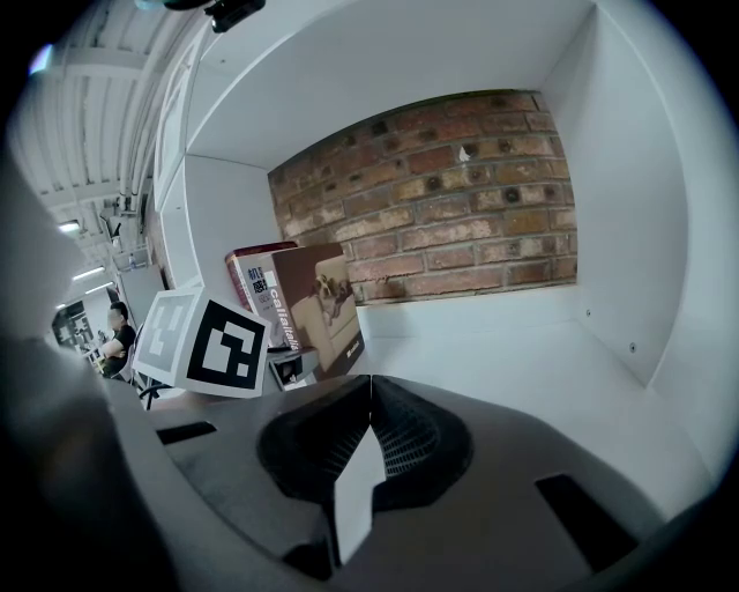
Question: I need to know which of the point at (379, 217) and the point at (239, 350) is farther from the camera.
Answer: The point at (379, 217)

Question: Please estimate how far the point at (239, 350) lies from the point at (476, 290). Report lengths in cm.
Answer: 45.5 centimetres

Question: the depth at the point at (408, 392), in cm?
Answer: 8.1 centimetres

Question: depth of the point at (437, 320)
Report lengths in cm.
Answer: 37.6 centimetres

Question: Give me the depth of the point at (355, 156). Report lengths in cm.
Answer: 38.3 centimetres

